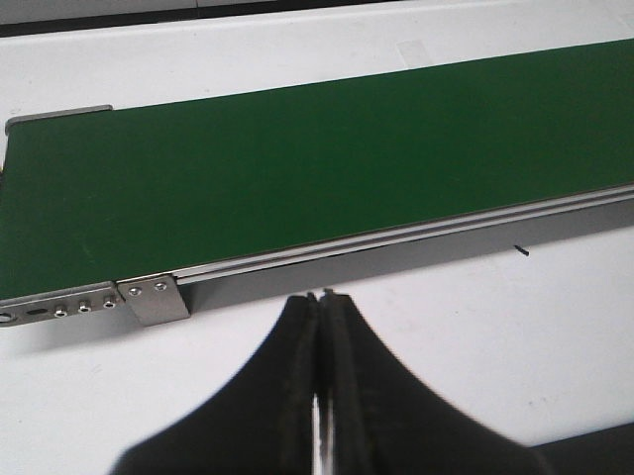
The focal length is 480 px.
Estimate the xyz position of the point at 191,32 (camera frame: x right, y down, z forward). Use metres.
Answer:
(-0.139, -0.203, 0.541)

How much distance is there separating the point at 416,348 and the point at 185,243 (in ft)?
0.589

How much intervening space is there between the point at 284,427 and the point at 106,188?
1.023 feet

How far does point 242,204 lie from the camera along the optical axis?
0.334m

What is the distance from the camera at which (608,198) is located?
36.4cm

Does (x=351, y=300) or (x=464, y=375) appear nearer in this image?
(x=351, y=300)

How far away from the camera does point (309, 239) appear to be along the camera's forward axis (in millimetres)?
320

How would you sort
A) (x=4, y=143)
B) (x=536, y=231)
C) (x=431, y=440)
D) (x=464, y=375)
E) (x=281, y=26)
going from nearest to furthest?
(x=431, y=440), (x=464, y=375), (x=536, y=231), (x=4, y=143), (x=281, y=26)

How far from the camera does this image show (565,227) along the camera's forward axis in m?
0.416

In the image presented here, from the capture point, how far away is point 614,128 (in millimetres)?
387

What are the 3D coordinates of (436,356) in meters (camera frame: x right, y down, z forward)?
(0.085, 0.101, 0.351)

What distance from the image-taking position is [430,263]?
1.287 ft

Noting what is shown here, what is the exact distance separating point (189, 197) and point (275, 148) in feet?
0.240

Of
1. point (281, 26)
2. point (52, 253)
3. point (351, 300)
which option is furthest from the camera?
point (281, 26)

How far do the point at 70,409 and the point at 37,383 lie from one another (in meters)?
0.031

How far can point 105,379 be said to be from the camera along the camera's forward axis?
13.14 inches

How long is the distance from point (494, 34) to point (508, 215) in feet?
1.002

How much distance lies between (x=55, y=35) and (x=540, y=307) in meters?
0.547

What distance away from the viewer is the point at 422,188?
34.6 centimetres

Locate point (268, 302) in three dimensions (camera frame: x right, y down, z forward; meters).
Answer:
(-0.037, 0.066, 0.369)

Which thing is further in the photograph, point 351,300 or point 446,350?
point 446,350

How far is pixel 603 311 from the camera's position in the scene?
0.374 metres

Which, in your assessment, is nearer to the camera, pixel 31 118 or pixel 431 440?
pixel 431 440
